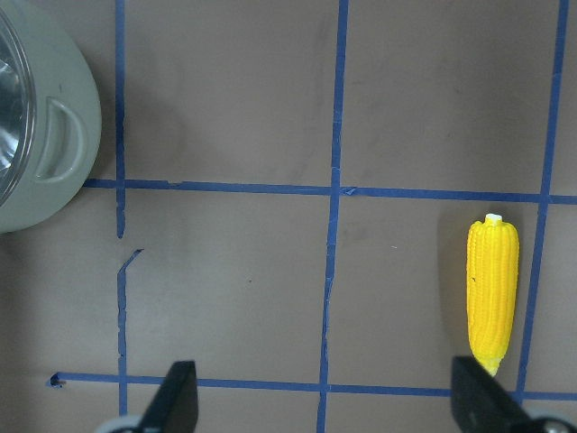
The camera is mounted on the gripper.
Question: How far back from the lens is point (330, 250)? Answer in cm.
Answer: Point (330, 250) lies at roughly 48 cm from the camera.

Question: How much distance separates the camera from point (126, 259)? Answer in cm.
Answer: From where the picture was taken, point (126, 259) is about 49 cm away.

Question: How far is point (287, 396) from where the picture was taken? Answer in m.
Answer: The camera sees point (287, 396) at a depth of 0.51 m.

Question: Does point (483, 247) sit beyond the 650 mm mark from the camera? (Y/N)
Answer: N

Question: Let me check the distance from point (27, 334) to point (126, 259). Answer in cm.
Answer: The distance of point (27, 334) from point (126, 259) is about 16 cm.

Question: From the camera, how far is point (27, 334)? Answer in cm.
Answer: The estimated depth of point (27, 334) from the camera is 50 cm.

